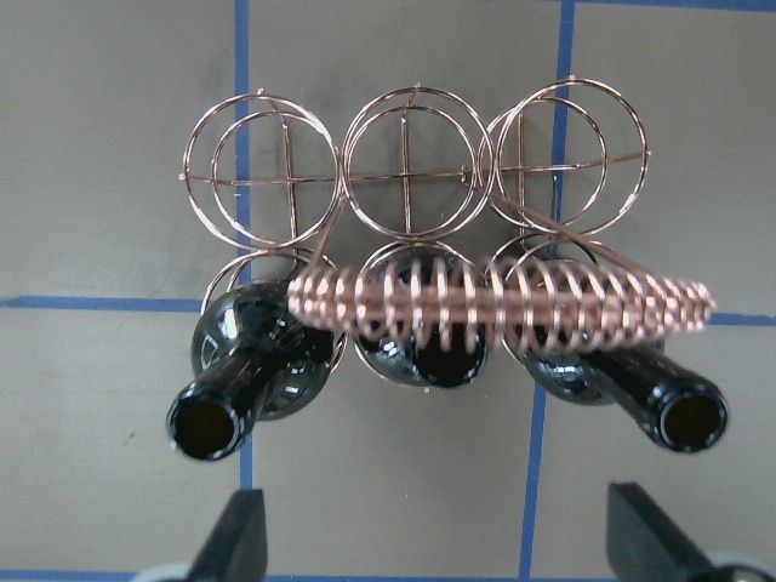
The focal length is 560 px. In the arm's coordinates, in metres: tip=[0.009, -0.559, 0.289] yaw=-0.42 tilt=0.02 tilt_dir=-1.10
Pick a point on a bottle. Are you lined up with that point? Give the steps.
Bottle: at (260, 364)
Going straight down, the gripper lands at: (401, 327)
Error right in the image ≈ -0.063 m
Error up in the image ≈ 0.024 m, after correcting for the viewing angle (in raw pixels, the point is below the landing spot)
Image right, in the arm's axes = (cos(yaw), sin(yaw)) = (cos(-0.42), sin(-0.42)) = (0.913, -0.408)
Image up, in the arm's axes = (-sin(yaw), cos(yaw)) = (0.408, 0.913)
Move = error right · image right + error up · image up = -0.063 · (0.913, -0.408) + 0.024 · (0.408, 0.913) = (-0.048, 0.048) m
Goal = tip + move = (0.009, -0.559) + (-0.048, 0.048) = (-0.039, -0.511) m
Distance to move = √((-0.048)² + 0.048²) = 0.068 m
Lined up (within 0.02 m)? 0.068 ≥ 0.02, so no
